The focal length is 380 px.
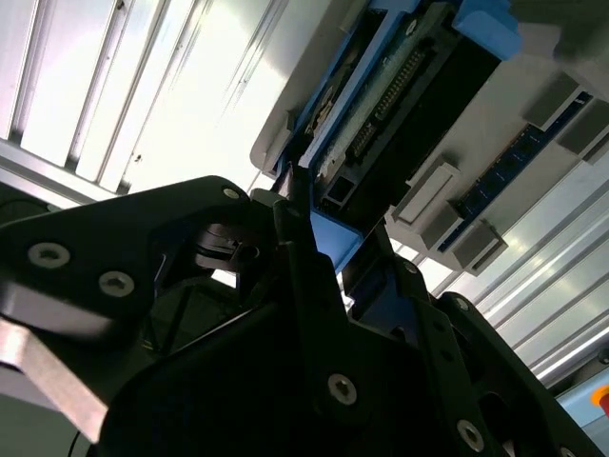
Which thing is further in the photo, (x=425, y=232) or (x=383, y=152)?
(x=425, y=232)

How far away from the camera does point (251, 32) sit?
9.30 inches

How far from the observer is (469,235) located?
0.303 m

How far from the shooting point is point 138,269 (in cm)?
7.0

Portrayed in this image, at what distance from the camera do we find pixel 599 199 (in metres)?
0.298

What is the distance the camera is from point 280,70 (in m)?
0.248

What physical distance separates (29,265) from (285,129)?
0.658ft

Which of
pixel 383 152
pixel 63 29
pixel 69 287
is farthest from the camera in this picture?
pixel 63 29

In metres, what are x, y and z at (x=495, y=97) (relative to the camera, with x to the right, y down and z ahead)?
(0.128, -0.086, 0.249)

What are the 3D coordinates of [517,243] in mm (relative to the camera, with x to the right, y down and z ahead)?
(183, 14, 320)

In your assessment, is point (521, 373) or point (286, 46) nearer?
point (521, 373)

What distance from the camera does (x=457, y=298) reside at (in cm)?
11.8

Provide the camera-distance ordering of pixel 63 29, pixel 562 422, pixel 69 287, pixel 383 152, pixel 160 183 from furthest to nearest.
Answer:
pixel 160 183 > pixel 63 29 > pixel 383 152 > pixel 562 422 > pixel 69 287

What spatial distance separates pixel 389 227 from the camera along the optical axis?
0.975 feet

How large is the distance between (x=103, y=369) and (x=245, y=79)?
226 millimetres

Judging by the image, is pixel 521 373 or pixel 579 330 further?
pixel 579 330

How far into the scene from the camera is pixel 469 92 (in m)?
0.102

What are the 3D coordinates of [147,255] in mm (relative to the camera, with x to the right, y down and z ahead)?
(-30, 6, 74)

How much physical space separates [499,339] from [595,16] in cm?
10.0

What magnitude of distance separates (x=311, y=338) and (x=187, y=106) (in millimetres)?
231

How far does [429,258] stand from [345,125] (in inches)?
8.64

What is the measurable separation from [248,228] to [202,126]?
0.612ft

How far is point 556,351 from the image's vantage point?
1.277 feet
